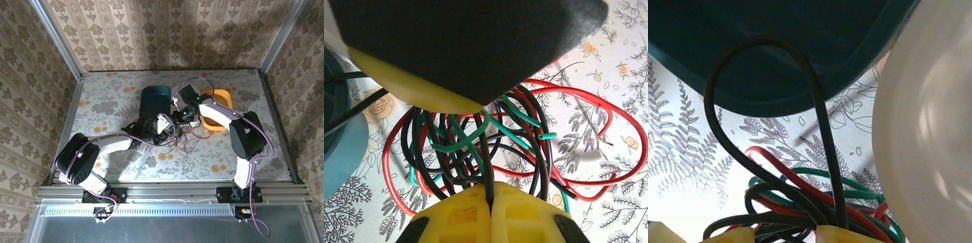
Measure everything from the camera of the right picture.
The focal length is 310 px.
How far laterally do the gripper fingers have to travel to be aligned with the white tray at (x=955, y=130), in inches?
right by 3.0in
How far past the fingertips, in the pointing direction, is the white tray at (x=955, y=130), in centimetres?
5.1cm
